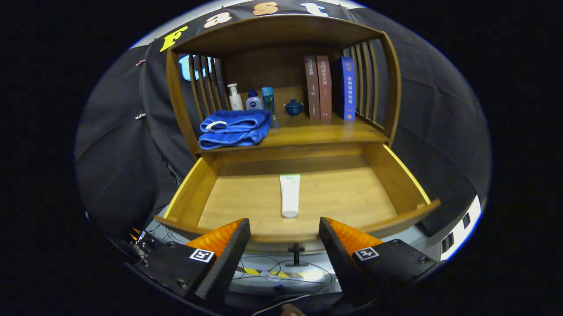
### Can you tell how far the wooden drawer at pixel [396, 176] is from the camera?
26.5 centimeters.

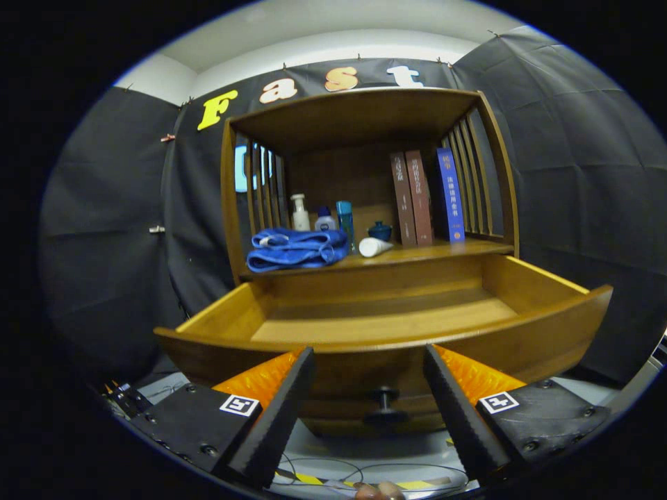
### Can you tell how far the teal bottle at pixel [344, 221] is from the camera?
59.1 centimeters.

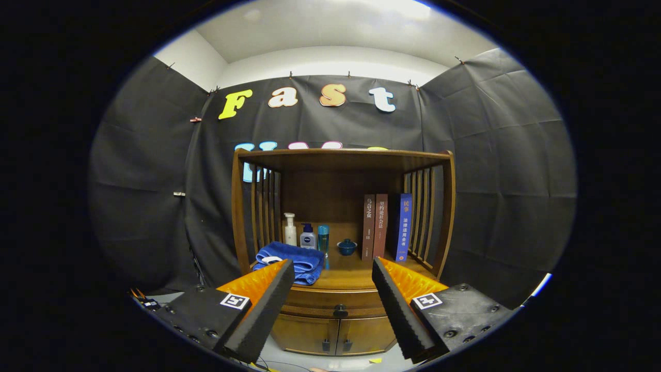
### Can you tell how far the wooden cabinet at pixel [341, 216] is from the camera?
70.4 centimeters.

